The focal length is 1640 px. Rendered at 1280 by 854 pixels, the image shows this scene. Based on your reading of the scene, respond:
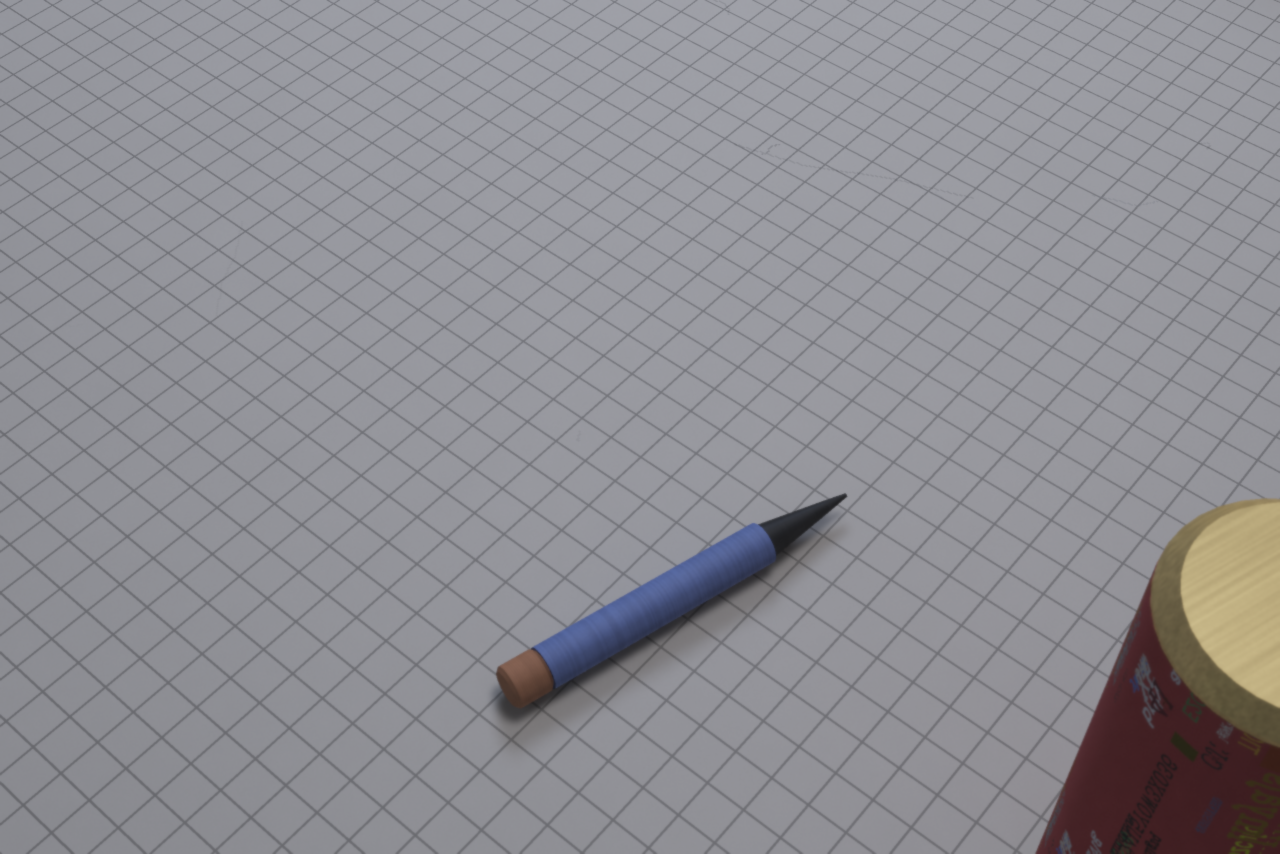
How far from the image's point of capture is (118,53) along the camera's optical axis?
0.595 metres

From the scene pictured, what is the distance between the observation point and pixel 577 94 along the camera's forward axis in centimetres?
58.0

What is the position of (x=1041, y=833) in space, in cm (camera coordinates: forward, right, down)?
(40.0, 9.8, 9.9)

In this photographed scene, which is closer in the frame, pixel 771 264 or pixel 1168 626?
pixel 1168 626

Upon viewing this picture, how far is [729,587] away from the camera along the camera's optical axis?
17.37 inches

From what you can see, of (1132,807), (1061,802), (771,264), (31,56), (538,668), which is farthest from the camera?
(31,56)

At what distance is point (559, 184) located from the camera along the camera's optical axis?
0.550 m

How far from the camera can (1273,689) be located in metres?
0.272

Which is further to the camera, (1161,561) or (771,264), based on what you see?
(771,264)

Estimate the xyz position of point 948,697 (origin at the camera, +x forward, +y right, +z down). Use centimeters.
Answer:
(42.4, 8.0, 7.0)

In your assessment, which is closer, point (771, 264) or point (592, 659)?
point (592, 659)

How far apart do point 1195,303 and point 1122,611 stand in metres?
0.123

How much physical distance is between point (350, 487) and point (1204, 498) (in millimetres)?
243

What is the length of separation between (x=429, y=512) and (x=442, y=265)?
0.098 metres

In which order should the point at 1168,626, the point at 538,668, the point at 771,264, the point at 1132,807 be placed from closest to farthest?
the point at 1168,626 → the point at 1132,807 → the point at 538,668 → the point at 771,264

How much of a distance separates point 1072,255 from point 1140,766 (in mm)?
258

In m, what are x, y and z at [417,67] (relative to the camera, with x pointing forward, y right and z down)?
(0.589, -0.080, -0.129)

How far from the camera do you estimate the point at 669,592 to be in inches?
16.97

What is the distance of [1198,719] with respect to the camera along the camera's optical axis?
0.280 metres

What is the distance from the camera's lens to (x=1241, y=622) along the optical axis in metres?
0.280

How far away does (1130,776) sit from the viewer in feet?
1.008

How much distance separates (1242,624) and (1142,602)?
21 millimetres

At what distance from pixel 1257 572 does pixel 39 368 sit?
14.23 inches
